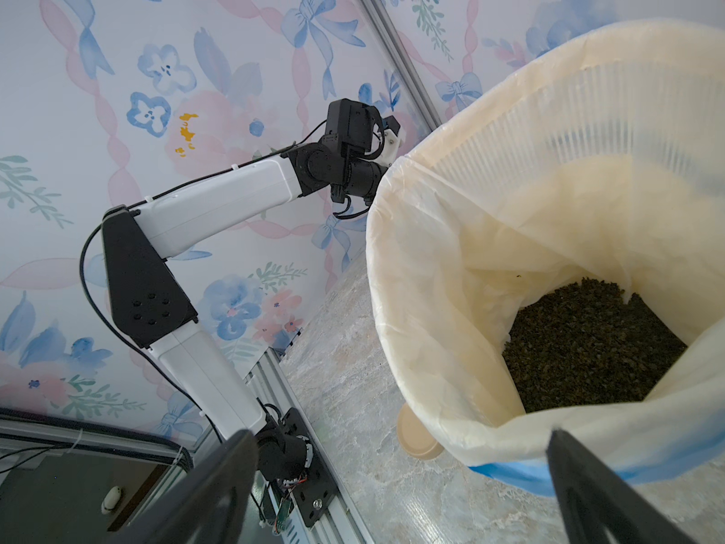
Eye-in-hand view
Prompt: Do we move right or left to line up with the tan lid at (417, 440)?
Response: Right

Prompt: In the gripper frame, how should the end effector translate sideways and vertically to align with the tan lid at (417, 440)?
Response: 1.4 centimetres right, 32.2 centimetres down

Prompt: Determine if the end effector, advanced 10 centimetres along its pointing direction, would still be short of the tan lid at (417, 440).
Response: Yep

